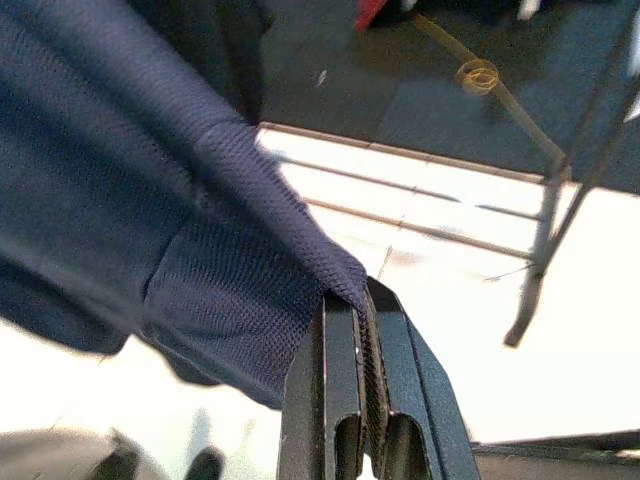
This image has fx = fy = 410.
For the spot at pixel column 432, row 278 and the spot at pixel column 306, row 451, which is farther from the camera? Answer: spot at pixel column 432, row 278
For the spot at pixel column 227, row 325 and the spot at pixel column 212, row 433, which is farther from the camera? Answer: spot at pixel column 212, row 433
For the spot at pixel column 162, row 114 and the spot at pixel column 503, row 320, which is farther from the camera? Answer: spot at pixel column 503, row 320
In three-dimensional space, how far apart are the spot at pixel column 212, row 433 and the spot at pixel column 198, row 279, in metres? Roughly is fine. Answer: 0.89
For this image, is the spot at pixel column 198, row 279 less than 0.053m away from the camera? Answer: no
